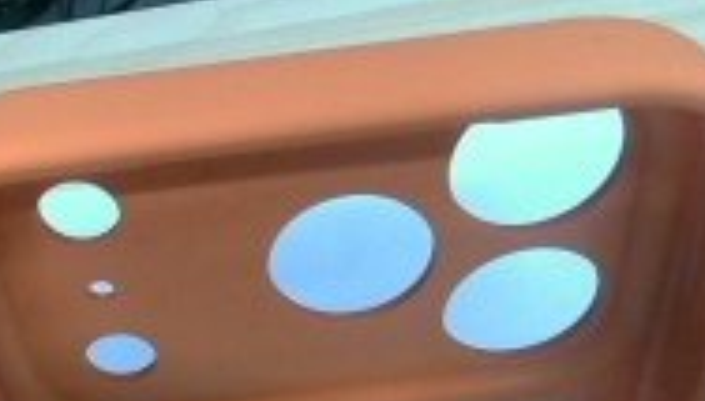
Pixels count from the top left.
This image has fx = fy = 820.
Query: For this image, is the camera closer to the spot at pixel (65, 133) or not, when compared with the orange soft silicone phone case at (339, 320)?
Result: yes
Query: How far back is the spot at pixel (549, 5) relative to the spot at pixel (470, 65), as seen by the camera, in centimetres? A rough figure will do.
Result: 24 cm
Query: Of the two, the spot at pixel (73, 361) and the spot at pixel (256, 35), which one is farther back?
Result: the spot at pixel (256, 35)
Query: Find the depth of the spot at pixel (508, 144). (Unit: centimetres) A rough figure will do.
Result: 25 cm
Query: Depth to the spot at pixel (628, 39), please. (Unit: centimetres) A rough figure will do.
Result: 7 cm
Query: Distance from the orange soft silicone phone case at (339, 320) to the spot at pixel (628, 39), in centimetres? A rough figure will do.
Result: 4 cm
Query: Roughly how far is the spot at pixel (256, 35) from the spot at pixel (470, 65) in the actual scene, in centimetres? A rough figure will do.
Result: 25 cm
Query: Straight-line distance, the spot at pixel (549, 5) to the spot at pixel (73, 361), in centimetres? A rough figure will do.
Result: 26 cm
